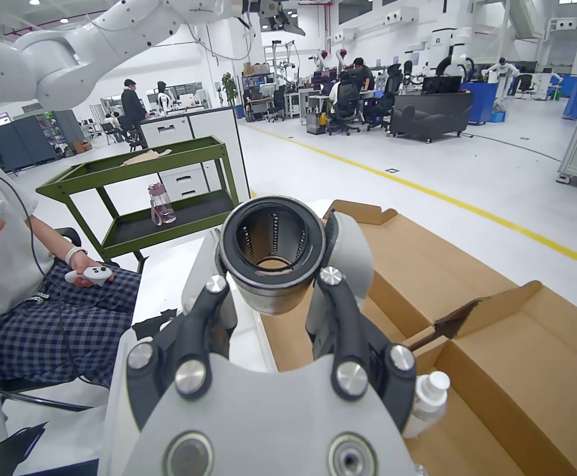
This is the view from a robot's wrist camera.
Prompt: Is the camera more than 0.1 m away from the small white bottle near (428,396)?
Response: Yes.

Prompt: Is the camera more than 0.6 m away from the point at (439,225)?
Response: Yes.

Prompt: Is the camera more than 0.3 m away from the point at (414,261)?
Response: Yes.

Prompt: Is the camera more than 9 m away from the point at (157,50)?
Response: No.

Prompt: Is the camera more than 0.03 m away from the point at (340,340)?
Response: Yes.

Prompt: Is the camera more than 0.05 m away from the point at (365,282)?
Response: Yes.

